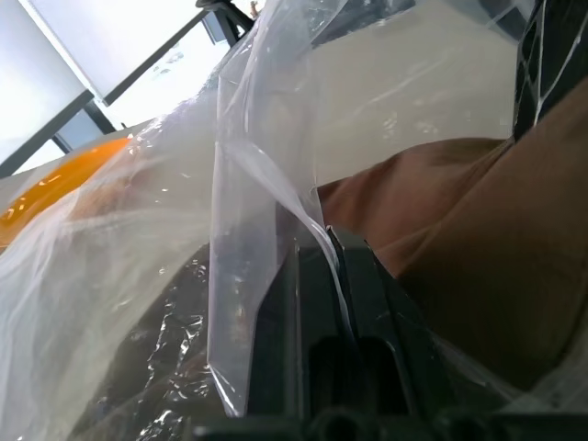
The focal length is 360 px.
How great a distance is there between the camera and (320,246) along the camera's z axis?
8.2 centimetres

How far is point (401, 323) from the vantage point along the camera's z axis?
6.5cm

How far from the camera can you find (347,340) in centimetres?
6.4

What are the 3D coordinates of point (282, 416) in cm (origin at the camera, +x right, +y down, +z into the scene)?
(-0.2, 3.1, 5.7)

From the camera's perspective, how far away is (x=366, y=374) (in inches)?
2.49

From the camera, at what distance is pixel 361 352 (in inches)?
2.46

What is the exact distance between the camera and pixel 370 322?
0.064m

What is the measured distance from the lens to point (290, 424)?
0.054 m

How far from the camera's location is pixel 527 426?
0.152ft

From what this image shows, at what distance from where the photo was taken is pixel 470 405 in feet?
0.254
